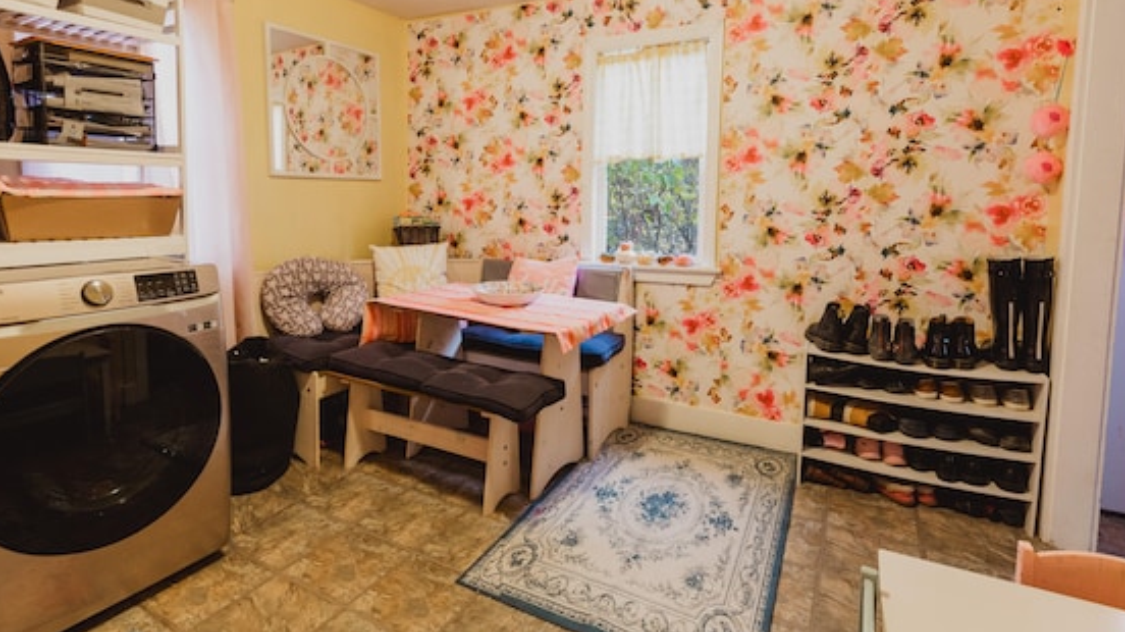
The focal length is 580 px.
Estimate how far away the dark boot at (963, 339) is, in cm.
232.6
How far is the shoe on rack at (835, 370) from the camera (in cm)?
248.8
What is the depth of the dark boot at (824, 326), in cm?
253.9
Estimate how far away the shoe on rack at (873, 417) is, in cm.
241.2
